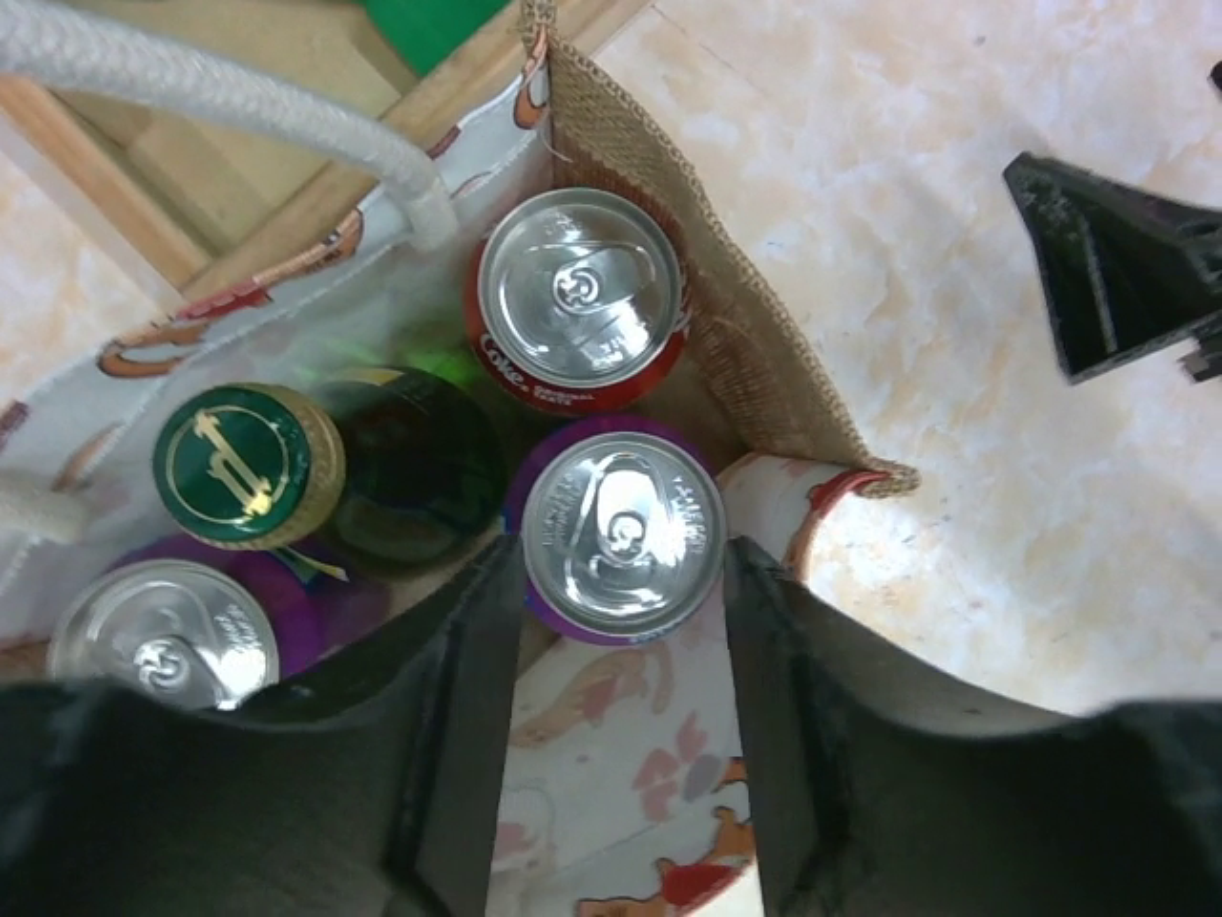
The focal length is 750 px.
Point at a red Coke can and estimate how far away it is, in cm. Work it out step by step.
Pixel: (579, 316)
Endpoints: (577, 188), (577, 413)
Size in pixels = 413 − 188 = 225 px
Physical size ≈ 5.9 cm
Depth = focal length × physical size ÷ size in pixels = 750 × 5.9 ÷ 225 = 19.7 cm
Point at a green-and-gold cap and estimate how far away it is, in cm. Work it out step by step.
Pixel: (249, 459)
Endpoints: (249, 384), (249, 549)
Size in pixels = 549 − 384 = 165 px
Physical size ≈ 2.6 cm
Depth = focal length × physical size ÷ size in pixels = 750 × 2.6 ÷ 165 = 11.8 cm
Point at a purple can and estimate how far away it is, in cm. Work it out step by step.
Pixel: (613, 507)
Endpoints: (588, 418), (647, 638)
Size in pixels = √((647 − 588)² + (638 − 418)²) = 228 px
Physical size ≈ 6.1 cm
Depth = focal length × physical size ÷ size in pixels = 750 × 6.1 ÷ 228 = 20.1 cm
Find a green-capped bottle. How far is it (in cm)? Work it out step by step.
Pixel: (379, 467)
Endpoints: (330, 381), (330, 547)
Size in pixels = 547 − 381 = 166 px
Physical size ≈ 3.9 cm
Depth = focal length × physical size ÷ size in pixels = 750 × 3.9 ÷ 166 = 17.6 cm
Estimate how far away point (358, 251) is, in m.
0.167
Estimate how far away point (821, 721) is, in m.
0.074
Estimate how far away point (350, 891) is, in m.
0.066
